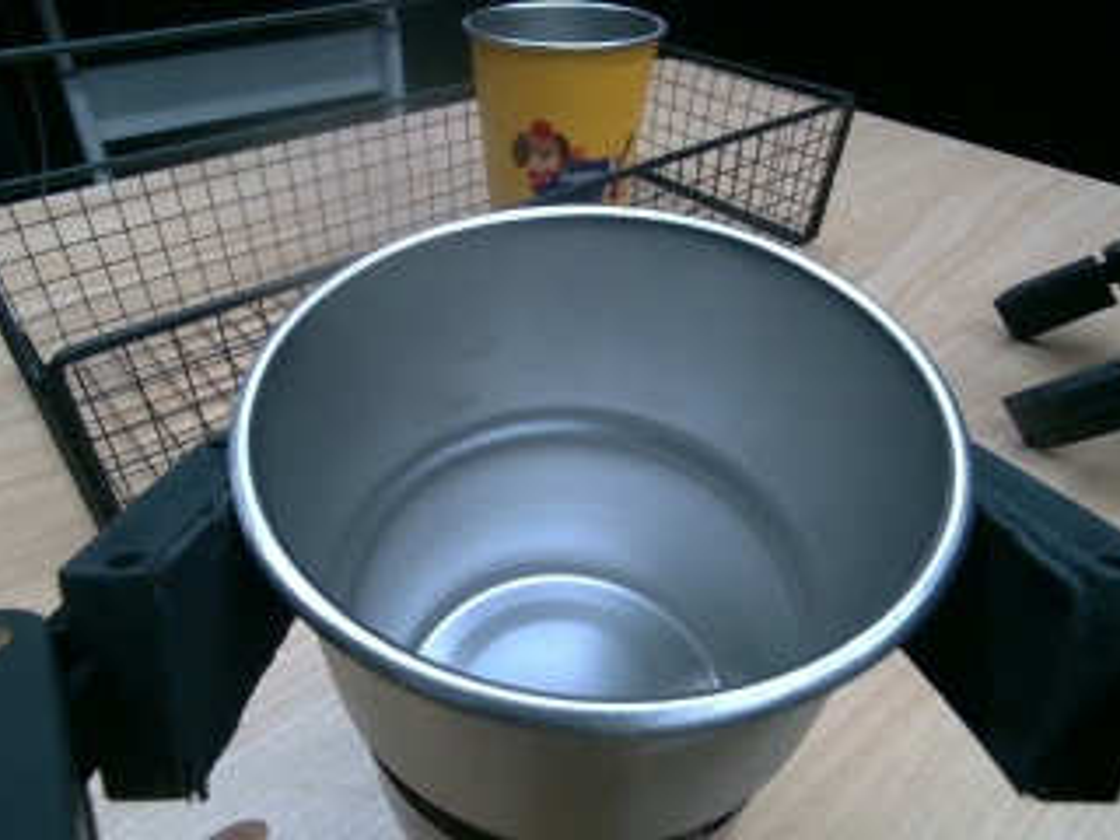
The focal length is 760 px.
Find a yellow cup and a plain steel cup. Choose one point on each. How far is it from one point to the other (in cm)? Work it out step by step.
Yellow cup: at (561, 54), depth: about 28.9 cm
Plain steel cup: at (600, 439), depth: about 12.6 cm
Difference across the image: about 14.3 cm
Depth difference = 28.9 - 12.6 = 16.3 cm
Straight-line distance = sqrt(difference across the image^2 + depth difference^2) = sqrt(14.3^2 + 16.3^2) = 21.7 cm
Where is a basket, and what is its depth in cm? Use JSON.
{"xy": [176, 285], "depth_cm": 37.7}
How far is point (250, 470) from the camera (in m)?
0.069
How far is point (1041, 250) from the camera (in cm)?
41.3
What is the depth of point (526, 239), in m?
0.099
